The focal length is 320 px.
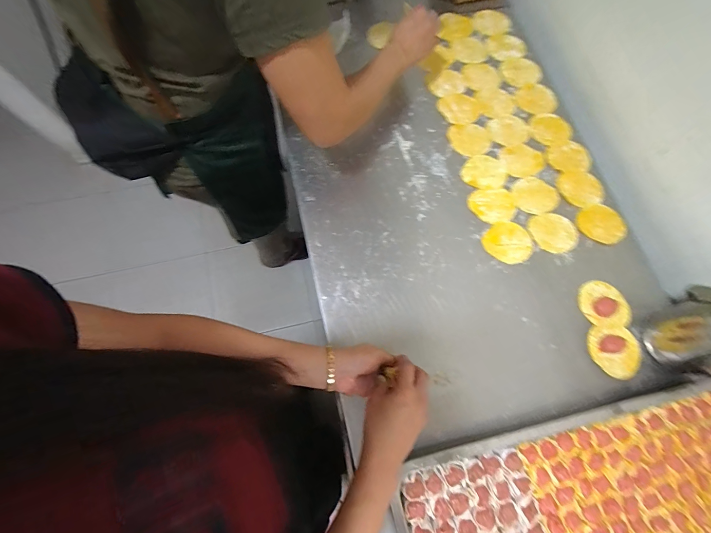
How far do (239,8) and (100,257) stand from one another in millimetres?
1592

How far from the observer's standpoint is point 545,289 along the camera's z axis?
1.843 ft

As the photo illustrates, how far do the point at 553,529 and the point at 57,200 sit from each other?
1.91 meters

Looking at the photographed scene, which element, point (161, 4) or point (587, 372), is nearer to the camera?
point (161, 4)

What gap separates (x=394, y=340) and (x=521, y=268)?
0.26 metres

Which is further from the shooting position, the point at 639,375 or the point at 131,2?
the point at 639,375

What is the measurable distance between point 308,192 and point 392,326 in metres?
0.29

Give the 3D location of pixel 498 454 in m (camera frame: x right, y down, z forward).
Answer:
(0.202, 0.266, 0.459)

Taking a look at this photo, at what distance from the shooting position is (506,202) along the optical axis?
2.000 ft

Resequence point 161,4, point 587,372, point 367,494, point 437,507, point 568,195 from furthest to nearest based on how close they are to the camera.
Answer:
point 568,195 → point 587,372 → point 437,507 → point 161,4 → point 367,494

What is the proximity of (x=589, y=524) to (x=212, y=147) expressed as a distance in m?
0.77

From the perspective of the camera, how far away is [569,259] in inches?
22.76

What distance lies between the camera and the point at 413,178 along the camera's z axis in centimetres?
61.9

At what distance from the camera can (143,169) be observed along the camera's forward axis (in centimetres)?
53.9

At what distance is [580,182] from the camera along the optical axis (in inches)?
24.67

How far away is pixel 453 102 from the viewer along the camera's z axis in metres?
0.67

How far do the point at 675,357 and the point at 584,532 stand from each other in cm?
29.7

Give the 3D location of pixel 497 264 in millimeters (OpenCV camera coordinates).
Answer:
(250, -3, 573)

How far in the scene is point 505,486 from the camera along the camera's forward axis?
1.473 ft

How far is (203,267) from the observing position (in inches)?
48.94

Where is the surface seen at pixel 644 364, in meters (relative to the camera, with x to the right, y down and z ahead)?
(0.481, 0.164, 0.539)

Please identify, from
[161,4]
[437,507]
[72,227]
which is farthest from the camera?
[72,227]

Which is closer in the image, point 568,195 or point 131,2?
point 131,2
